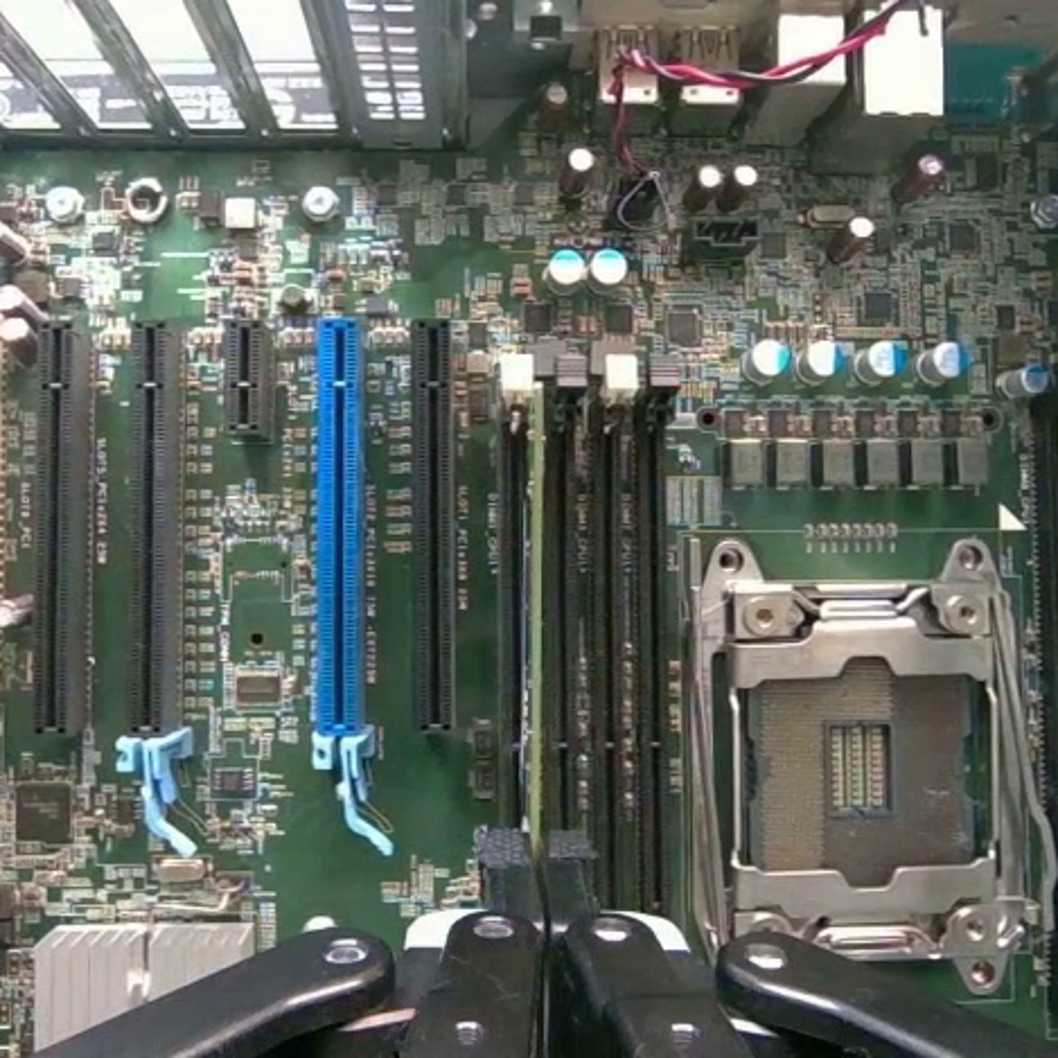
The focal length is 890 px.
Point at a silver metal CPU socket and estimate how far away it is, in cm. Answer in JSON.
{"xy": [862, 752], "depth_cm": 19.9}
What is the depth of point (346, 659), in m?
0.191
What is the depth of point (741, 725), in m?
0.198
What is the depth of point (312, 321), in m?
0.203
